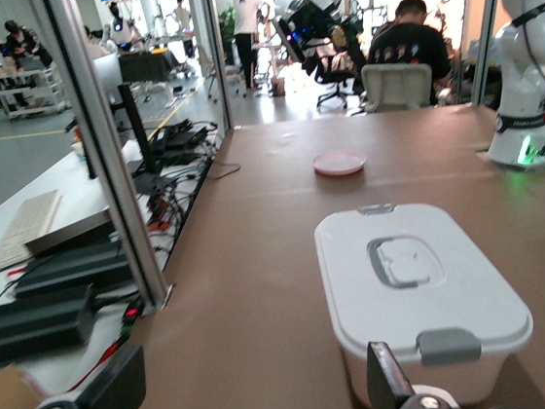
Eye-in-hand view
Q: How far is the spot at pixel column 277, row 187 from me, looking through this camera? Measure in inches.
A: 47.3
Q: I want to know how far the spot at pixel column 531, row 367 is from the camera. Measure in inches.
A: 21.1
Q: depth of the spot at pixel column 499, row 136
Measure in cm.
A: 113.8
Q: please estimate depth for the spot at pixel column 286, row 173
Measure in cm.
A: 128.9
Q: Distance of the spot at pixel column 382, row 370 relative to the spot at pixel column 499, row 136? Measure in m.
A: 1.240
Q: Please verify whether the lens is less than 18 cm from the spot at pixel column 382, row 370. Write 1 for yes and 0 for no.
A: 1
